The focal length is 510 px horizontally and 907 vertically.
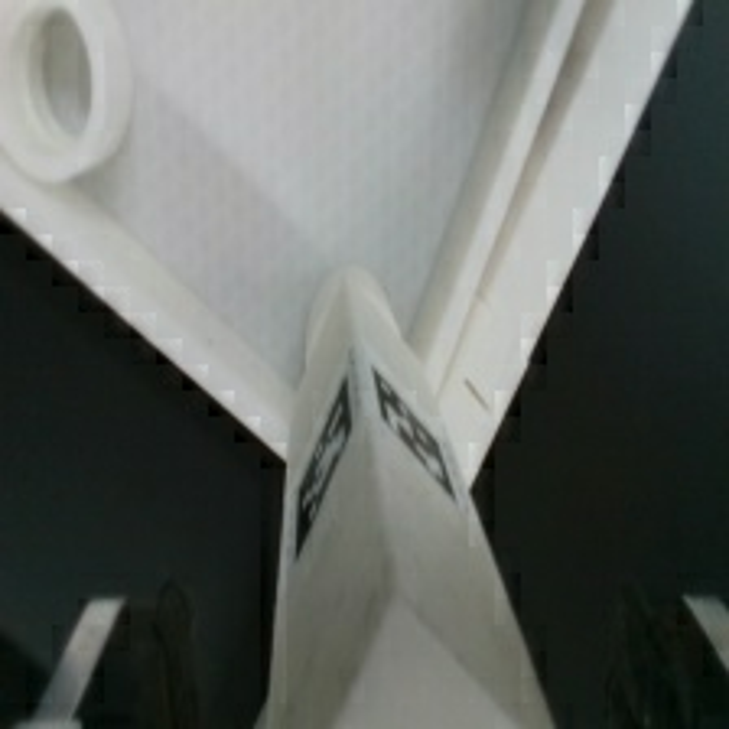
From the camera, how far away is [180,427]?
0.20 meters

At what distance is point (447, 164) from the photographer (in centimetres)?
18.9

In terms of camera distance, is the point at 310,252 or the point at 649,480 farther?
the point at 649,480

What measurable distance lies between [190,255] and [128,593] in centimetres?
8.2

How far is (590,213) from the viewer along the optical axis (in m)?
0.16

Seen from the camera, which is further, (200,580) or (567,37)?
(200,580)

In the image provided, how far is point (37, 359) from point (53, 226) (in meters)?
0.05

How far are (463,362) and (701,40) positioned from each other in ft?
0.38

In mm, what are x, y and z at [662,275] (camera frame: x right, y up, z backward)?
(117, 19, -207)

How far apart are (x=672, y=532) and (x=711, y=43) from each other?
0.379ft

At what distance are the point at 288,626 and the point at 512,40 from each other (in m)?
0.14

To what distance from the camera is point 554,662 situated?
233 millimetres

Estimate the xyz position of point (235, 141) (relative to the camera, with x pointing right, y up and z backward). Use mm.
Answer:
(-47, 43, -179)

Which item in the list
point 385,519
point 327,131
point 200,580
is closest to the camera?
point 385,519

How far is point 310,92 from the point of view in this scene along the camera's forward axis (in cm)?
17.9

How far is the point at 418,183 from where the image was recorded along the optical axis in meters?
0.19

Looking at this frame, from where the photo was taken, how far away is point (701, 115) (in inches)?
7.76

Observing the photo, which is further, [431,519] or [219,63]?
[219,63]

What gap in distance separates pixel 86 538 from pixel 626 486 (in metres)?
0.22

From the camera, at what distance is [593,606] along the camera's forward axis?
231 millimetres

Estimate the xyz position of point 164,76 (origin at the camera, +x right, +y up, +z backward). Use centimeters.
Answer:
(-6.9, 5.3, -17.3)

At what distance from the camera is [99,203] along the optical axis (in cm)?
17.7

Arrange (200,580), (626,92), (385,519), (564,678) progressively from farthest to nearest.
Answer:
(564,678), (200,580), (626,92), (385,519)
